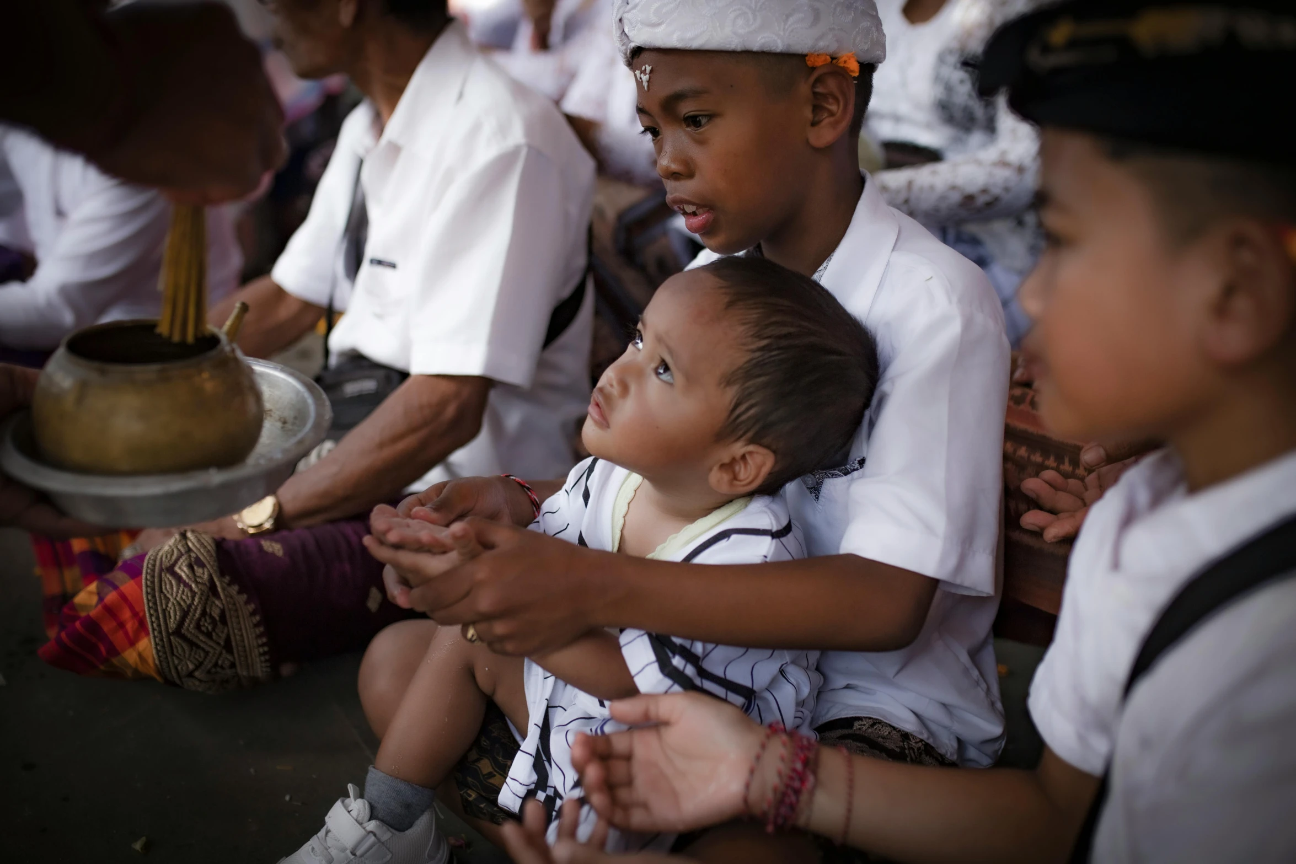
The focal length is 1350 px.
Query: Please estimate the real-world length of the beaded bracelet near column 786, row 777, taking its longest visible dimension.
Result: The longest visible dimension of the beaded bracelet near column 786, row 777 is 6.2cm.
